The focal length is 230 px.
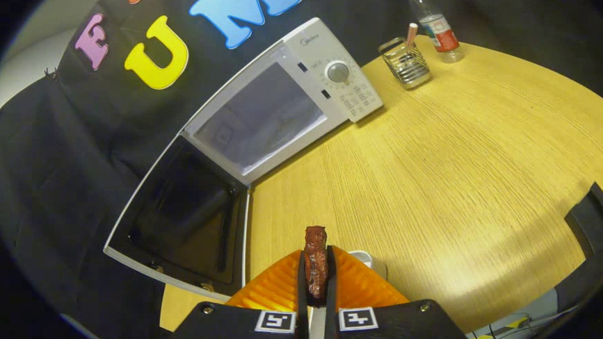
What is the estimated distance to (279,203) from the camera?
463 millimetres

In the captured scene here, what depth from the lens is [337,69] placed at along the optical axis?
1.161 feet

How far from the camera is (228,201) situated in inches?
17.24

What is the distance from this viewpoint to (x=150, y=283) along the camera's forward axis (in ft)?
2.42

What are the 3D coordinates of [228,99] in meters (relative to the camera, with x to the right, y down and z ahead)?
(-0.144, -0.154, 0.410)

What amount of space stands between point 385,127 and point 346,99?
0.10 m

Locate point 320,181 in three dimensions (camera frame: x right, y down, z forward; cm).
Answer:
(3.6, 2.6, 42.2)

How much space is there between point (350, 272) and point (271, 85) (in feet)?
1.30

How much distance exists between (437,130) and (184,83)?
34.74 inches

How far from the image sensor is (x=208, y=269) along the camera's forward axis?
279mm

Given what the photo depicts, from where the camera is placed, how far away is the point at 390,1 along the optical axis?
1.794ft

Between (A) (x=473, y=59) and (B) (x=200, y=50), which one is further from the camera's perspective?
(B) (x=200, y=50)

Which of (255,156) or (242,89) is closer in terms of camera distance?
(242,89)

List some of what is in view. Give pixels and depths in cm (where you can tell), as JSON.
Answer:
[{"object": "red label", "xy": [446, 42], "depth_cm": 33.4}, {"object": "round knob", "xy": [338, 71], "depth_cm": 35.7}, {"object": "wooden table", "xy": [463, 180], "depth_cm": 23.6}, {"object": "white microwave", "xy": [310, 79], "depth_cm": 37.7}, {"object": "wire mesh holder", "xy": [406, 63]}]

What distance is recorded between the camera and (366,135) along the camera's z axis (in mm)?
423

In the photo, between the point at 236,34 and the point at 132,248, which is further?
the point at 236,34

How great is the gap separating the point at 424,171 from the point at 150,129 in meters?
1.06

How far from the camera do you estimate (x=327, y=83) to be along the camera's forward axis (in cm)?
37.5
